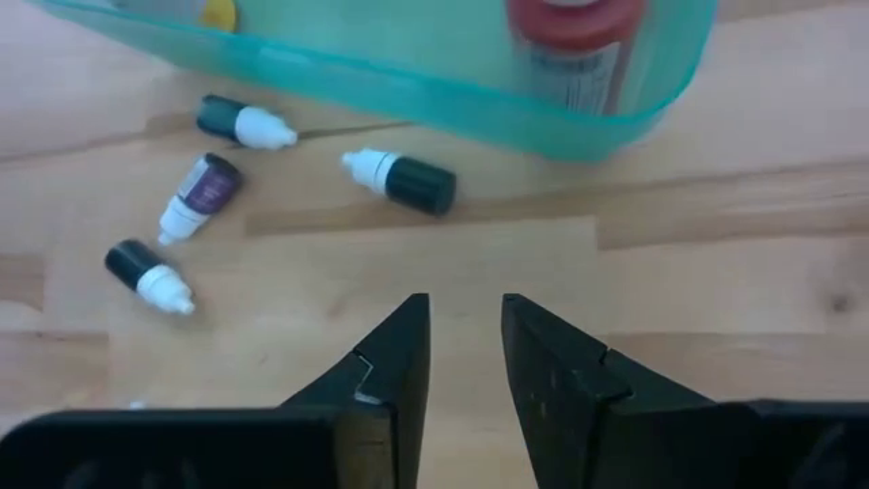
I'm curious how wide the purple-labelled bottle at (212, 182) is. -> Approximately 1.8 centimeters.
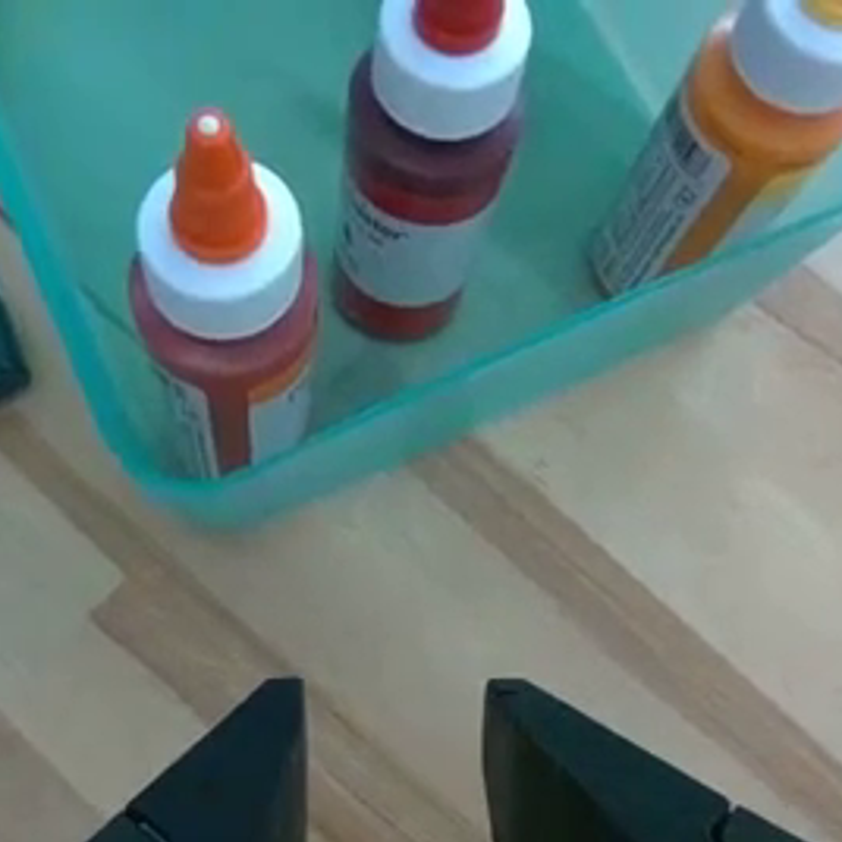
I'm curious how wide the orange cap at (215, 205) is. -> Approximately 1.2 centimeters.
